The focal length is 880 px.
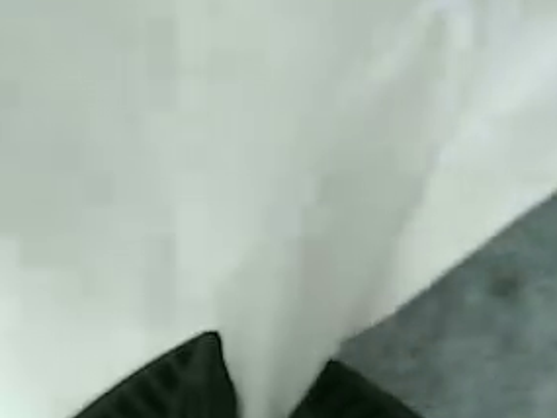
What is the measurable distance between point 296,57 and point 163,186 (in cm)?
3.1

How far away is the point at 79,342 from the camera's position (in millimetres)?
159

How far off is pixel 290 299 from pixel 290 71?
39 millimetres

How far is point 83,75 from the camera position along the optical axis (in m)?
0.141

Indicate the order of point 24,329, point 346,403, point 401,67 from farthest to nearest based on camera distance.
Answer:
point 24,329, point 401,67, point 346,403

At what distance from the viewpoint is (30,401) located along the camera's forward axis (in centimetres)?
16.3

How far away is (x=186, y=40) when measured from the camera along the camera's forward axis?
0.456 ft

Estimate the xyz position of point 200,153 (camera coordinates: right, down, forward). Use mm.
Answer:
(-13, -9, 146)

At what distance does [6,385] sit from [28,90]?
0.183 ft

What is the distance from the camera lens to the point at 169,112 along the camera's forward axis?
143 millimetres

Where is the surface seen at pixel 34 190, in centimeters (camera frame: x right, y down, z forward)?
(-4.1, -0.3, 14.9)

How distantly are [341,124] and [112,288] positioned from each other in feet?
0.162

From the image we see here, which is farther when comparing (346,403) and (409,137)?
(409,137)

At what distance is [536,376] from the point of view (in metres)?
0.167

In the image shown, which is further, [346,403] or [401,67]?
[401,67]

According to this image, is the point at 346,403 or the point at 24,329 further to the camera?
the point at 24,329

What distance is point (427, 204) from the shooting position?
147mm

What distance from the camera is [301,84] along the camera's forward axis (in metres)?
0.141

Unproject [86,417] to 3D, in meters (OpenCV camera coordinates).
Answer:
(-0.023, 0.025, 0.108)

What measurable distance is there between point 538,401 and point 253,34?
0.089 metres

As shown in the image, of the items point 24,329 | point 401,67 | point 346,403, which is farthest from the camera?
point 24,329

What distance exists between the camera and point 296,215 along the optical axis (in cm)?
14.8

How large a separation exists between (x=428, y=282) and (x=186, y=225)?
0.044m
